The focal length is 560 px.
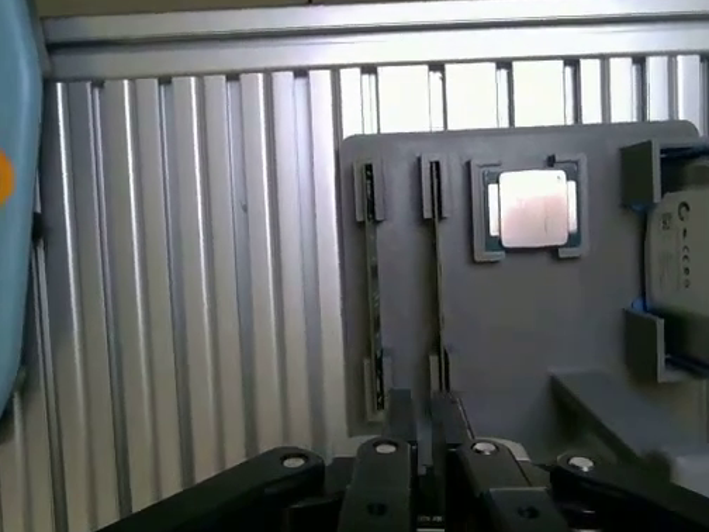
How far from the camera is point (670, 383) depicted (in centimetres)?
31.9

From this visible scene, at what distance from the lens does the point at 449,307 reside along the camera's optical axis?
12.61 inches

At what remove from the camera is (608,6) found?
310mm

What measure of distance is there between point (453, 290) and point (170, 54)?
0.707ft

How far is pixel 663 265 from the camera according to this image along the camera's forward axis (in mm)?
289

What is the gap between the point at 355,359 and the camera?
33.0 cm

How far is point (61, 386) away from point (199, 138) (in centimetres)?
17.1

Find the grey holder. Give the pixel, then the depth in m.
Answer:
(518, 327), 0.320 m

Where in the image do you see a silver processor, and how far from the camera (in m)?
[532,206], 0.301 m

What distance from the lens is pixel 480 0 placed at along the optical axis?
0.313 meters

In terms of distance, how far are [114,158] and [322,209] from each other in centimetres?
12.7

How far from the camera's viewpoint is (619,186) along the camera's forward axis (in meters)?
0.311

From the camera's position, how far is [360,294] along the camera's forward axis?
0.327 metres

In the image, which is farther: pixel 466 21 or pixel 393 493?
pixel 466 21

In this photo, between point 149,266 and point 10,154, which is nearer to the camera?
point 10,154

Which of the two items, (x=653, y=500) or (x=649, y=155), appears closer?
(x=653, y=500)

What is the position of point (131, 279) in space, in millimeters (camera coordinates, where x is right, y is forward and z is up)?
(-132, 334, -8)

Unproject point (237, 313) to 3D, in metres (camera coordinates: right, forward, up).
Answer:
(-0.069, 0.333, -0.028)

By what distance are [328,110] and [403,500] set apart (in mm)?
267

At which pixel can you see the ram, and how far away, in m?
(439, 272), 0.308 m
